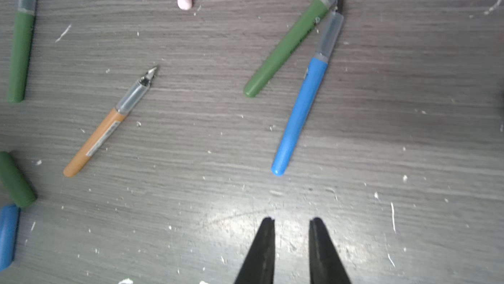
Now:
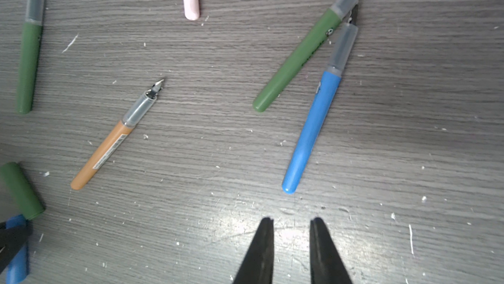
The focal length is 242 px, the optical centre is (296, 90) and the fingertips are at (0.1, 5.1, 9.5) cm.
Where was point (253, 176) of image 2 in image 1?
[244, 160]
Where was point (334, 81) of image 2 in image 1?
[321, 67]
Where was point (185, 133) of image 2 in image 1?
[178, 120]
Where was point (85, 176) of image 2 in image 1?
[78, 163]
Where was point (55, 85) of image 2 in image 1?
[48, 75]
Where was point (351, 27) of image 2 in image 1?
[337, 15]
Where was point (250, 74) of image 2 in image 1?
[240, 62]
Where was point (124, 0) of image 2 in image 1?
out of view
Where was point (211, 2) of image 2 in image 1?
out of view
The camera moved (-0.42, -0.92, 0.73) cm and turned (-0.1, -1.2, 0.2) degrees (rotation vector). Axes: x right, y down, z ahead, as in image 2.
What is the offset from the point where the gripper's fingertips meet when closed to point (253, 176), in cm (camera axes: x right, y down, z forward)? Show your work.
Match in image 1: (244, 160)
Lens distortion: small, but non-square pixels can throw off triangulation
Depth by eye ≈ 17.6 cm
Right of the camera ≈ -3.1 cm
Down from the camera ≈ 5.8 cm
Offset = (right, down, depth) - fingertips = (-3.1, 5.8, 17.6) - (0.1, 5.1, 9.5) = (-3.2, 0.7, 8.1) cm
Between the fingers? no
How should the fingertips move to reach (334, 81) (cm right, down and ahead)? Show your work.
Match in image 1: (321, 67)
Lens distortion: small, but non-square pixels can throw off triangulation
Depth by eye ≈ 15.3 cm
Right of the camera = (x - centre x) × depth / focal length = (334 - 296) × 15.3 / 242 = 2.4 cm
Down from the camera = (y - centre y) × depth / focal length = (81 - 90) × 15.3 / 242 = -0.6 cm
Offset = (right, down, depth) - fingertips = (2.4, -0.6, 15.3) - (0.1, 5.1, 9.5) = (2.3, -5.7, 5.8) cm
Between the fingers? no
